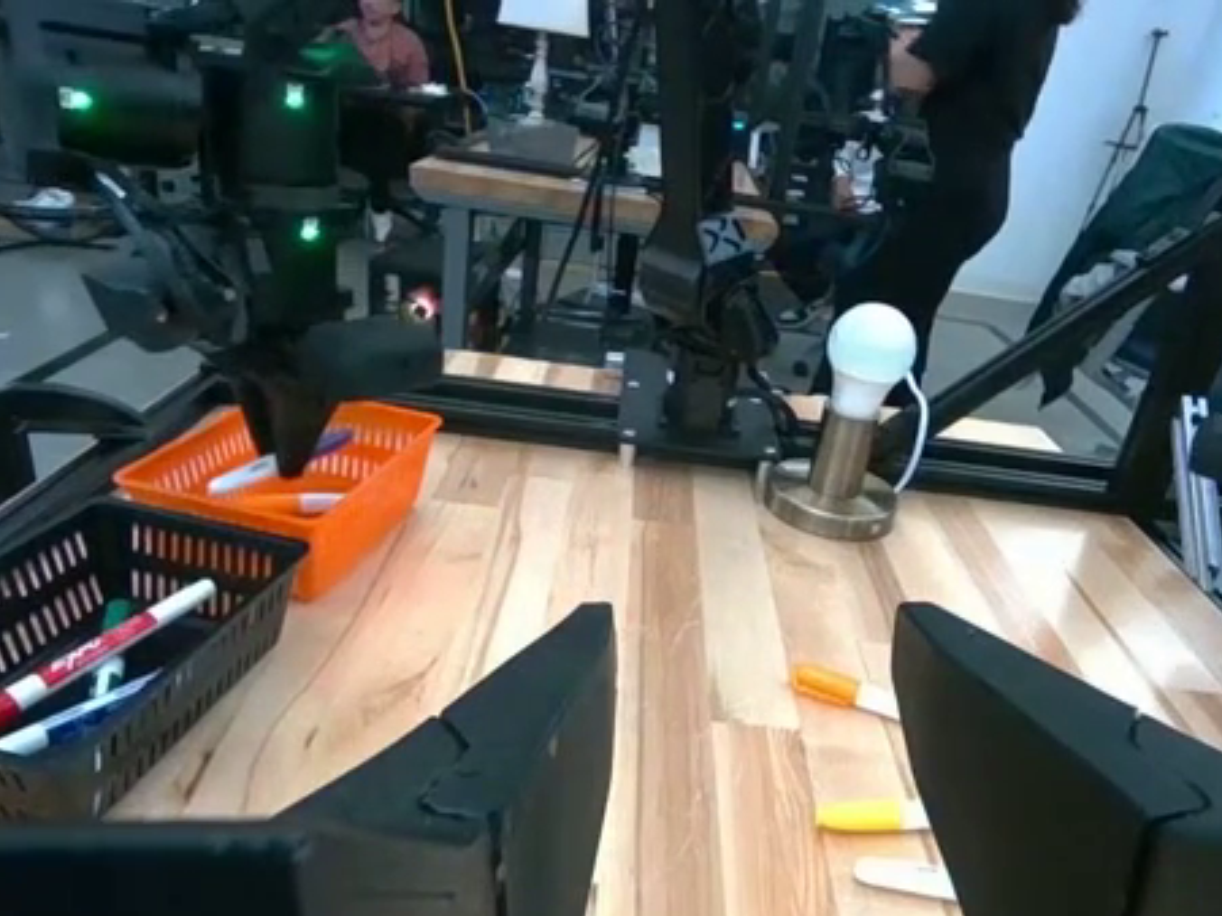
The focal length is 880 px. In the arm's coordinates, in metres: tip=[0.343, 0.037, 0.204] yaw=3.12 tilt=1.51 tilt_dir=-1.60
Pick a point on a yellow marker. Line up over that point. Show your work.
Yellow marker: at (868, 814)
Going straight down, the gripper lands: below the image
Error right in the image ≈ 0.088 m
Error up in the image ≈ 0.195 m
Image right, in the arm's axes = (cos(yaw), sin(yaw)) = (cos(3.12), sin(3.12)) = (-1.000, 0.022)
Image up, in the arm's axes = (-sin(yaw), cos(yaw)) = (-0.022, -1.000)
Move = error right × image right + error up × image up = 0.088 × (-1.000, 0.022) + 0.195 × (-0.022, -1.000) = (-0.092, -0.193) m
New position = tip + move = (0.343, 0.037) + (-0.092, -0.193) = (0.251, -0.156) m
Length of the move = √((-0.092)² + (-0.193)²) = 0.214 m
Lined up already (within 0.02 m)? 0.214 ≥ 0.02, so no
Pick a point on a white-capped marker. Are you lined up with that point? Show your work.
White-capped marker: at (914, 879)
Going straight down, the gripper lands: below the image
Error right in the image ≈ 0.102 m
Error up in the image ≈ 0.166 m
Image right, in the arm's axes = (cos(yaw), sin(yaw)) = (cos(3.12), sin(3.12)) = (-1.000, 0.022)
Image up, in the arm's axes = (-sin(yaw), cos(yaw)) = (-0.022, -1.000)
Move = error right × image right + error up × image up = 0.102 × (-1.000, 0.022) + 0.166 × (-0.022, -1.000) = (-0.106, -0.164) m
New position = tip + move = (0.343, 0.037) + (-0.106, -0.164) = (0.237, -0.127) m
Length of the move = √((-0.106)² + (-0.164)²) = 0.195 m
Lined up (within 0.02 m)? 0.195 ≥ 0.02, so no
